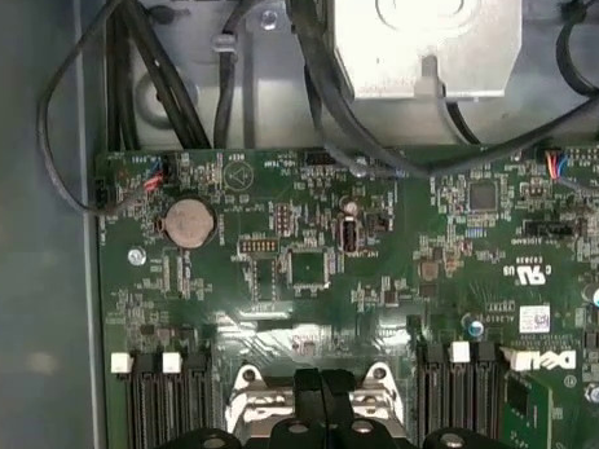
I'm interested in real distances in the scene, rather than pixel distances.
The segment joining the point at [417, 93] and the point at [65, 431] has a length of 6.8 inches.
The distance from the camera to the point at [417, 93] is 5.2 inches.
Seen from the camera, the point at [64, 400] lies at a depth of 7.5 inches.
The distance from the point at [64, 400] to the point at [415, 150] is 6.6 inches.
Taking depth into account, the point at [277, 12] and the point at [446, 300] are 5.6 inches apart.
